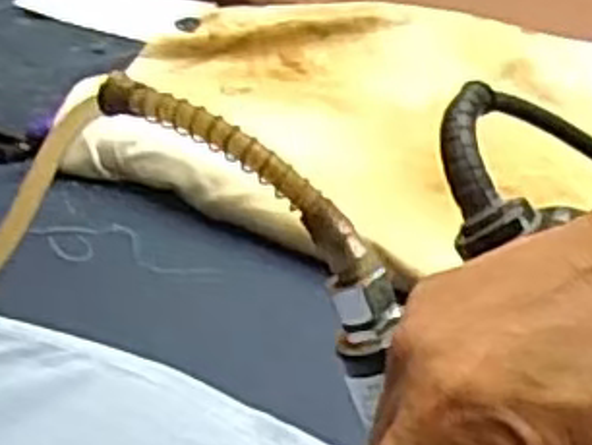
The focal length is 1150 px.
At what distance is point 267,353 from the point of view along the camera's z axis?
0.507 m

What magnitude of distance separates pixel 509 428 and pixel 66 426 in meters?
0.238

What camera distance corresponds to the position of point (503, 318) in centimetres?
28.7

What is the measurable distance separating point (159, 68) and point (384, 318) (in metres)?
0.379

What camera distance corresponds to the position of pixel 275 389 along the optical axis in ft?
1.610

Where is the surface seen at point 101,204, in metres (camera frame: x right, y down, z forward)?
(-0.100, -0.010, 0.598)

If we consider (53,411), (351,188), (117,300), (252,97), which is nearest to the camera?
(53,411)

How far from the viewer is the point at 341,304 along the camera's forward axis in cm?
36.6

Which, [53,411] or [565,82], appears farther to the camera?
[565,82]

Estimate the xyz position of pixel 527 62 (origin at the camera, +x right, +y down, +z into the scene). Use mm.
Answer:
(142, -98, 699)

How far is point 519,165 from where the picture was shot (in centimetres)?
61.4

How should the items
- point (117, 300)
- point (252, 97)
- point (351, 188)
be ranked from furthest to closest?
point (252, 97), point (351, 188), point (117, 300)

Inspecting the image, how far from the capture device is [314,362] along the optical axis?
504 millimetres

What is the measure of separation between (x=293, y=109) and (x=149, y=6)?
8.21 inches

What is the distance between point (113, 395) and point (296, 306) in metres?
0.102

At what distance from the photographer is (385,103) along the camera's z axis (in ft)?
2.216

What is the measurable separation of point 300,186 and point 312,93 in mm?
328

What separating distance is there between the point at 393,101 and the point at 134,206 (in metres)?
0.173

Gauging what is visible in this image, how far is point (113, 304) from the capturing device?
52.2cm

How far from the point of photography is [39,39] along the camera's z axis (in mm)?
770

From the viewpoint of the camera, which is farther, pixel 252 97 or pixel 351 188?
pixel 252 97

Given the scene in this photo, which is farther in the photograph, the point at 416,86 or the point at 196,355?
the point at 416,86

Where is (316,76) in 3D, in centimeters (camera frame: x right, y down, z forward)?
(1.3, -9.0, 70.2)
